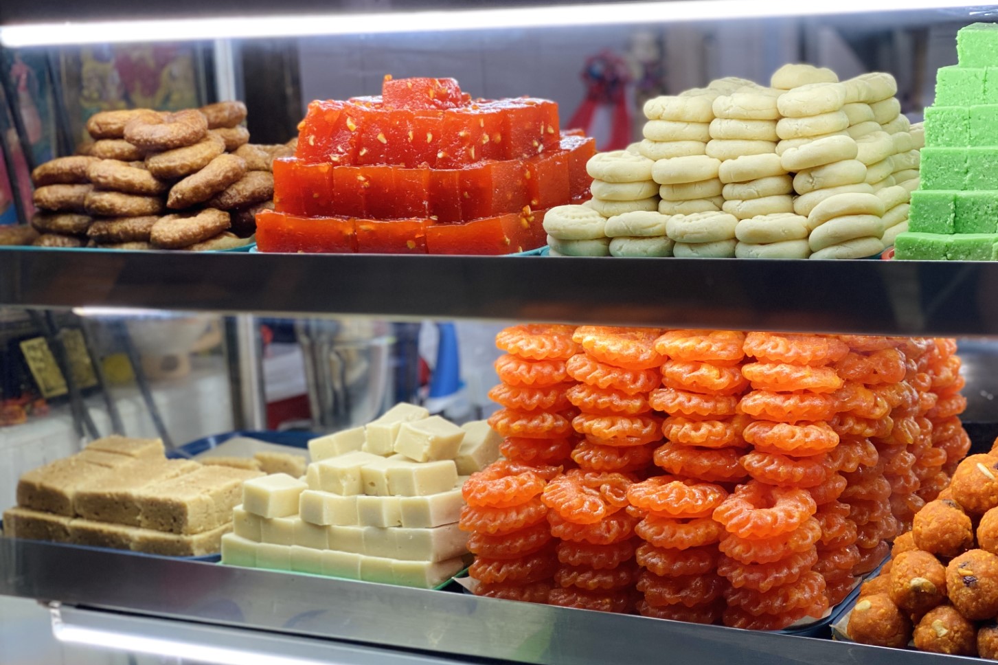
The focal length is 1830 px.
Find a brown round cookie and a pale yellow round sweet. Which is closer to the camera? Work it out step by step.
Brown round cookie: at (165, 130), depth ≈ 153.1 cm
Pale yellow round sweet: at (819, 152), depth ≈ 128.8 cm
Compare the depths: 128.8 < 153.1
Closer to the camera: pale yellow round sweet
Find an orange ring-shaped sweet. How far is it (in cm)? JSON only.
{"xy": [676, 496], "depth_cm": 133.5}
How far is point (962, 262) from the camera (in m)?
1.189
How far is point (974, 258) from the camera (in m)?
1.213
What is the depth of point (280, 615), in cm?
144.3
